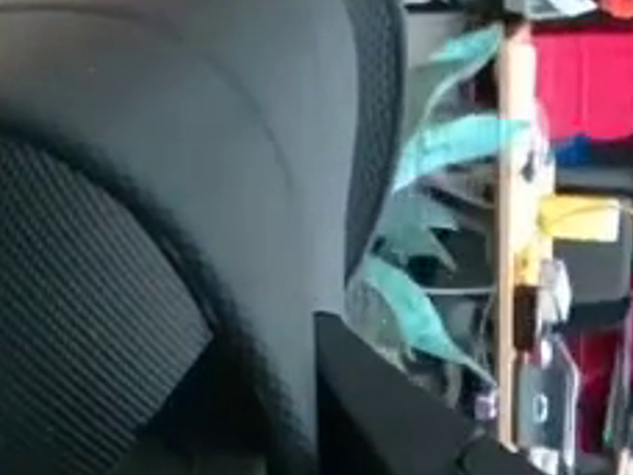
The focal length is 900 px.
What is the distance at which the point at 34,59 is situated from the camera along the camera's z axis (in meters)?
0.086

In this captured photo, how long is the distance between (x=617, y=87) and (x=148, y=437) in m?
2.250

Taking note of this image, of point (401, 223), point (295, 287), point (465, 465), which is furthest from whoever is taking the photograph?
point (401, 223)

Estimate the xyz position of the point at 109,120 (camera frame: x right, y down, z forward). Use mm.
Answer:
(-19, -10, 79)

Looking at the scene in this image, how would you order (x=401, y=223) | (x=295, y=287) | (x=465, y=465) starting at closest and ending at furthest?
(x=465, y=465), (x=295, y=287), (x=401, y=223)

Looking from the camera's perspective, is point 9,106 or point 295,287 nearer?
point 9,106

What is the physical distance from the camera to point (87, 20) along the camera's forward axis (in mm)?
100

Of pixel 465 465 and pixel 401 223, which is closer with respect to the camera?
pixel 465 465

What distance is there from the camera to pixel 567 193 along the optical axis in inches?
95.29

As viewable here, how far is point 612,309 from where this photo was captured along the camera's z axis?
287.8 centimetres

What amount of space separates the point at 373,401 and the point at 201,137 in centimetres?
3.0

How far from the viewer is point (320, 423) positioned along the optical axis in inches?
3.36

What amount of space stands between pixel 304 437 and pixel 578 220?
2.423 meters

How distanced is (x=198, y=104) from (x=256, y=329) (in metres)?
0.027

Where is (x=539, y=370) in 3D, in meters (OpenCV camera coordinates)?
(0.559, 0.339, 2.422)

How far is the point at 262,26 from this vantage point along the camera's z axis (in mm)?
124

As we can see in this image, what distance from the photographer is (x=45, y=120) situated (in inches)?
2.93

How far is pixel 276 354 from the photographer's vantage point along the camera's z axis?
0.081 m

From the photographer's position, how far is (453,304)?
2551 millimetres

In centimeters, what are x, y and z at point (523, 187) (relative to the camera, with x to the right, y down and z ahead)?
(47.3, -12.0, 219.2)

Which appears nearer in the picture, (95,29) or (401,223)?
(95,29)

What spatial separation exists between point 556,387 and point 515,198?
1.962 feet

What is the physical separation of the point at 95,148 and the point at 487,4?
6.454 feet
